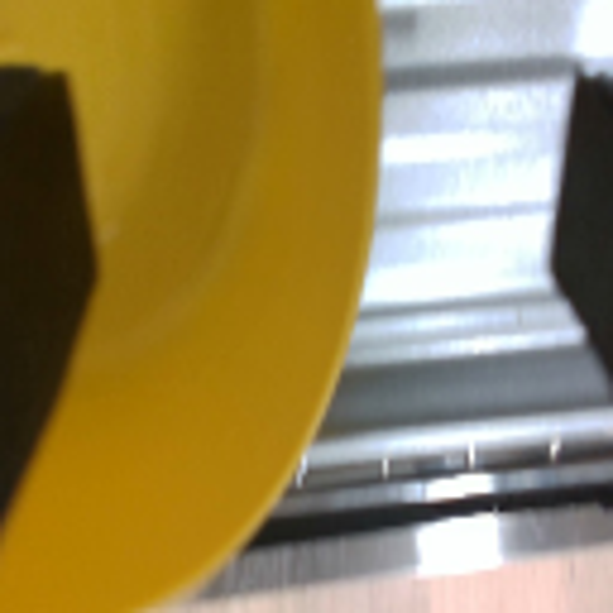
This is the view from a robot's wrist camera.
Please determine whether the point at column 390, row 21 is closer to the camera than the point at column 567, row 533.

Yes.

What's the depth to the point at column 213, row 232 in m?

0.111 m.

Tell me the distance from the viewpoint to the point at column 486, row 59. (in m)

0.113 m.

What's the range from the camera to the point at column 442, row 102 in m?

0.115 m.

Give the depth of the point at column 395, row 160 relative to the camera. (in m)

0.118 m.

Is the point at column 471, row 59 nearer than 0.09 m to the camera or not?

No.

